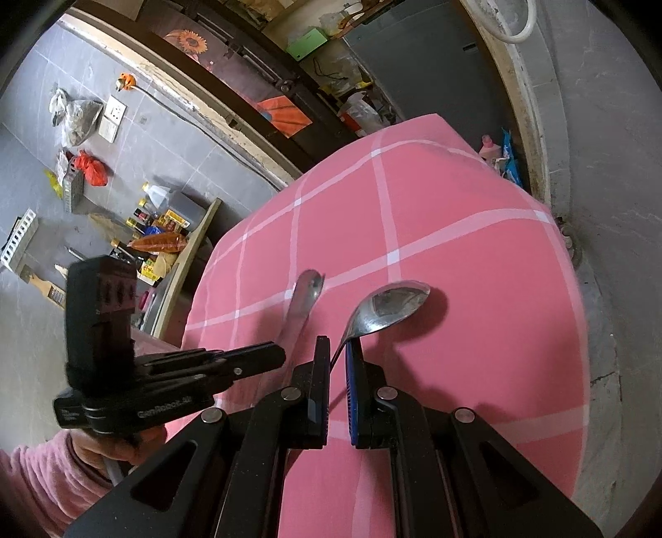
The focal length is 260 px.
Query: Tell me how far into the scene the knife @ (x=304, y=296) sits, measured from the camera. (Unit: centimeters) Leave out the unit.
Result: 19.9
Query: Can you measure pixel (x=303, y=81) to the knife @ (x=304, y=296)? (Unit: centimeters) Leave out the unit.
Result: 144.1
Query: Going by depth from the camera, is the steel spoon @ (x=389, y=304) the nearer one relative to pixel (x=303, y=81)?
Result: Yes
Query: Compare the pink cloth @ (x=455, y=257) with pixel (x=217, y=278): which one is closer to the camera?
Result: pink cloth @ (x=455, y=257)
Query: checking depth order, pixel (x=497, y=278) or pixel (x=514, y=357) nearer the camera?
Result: pixel (x=514, y=357)
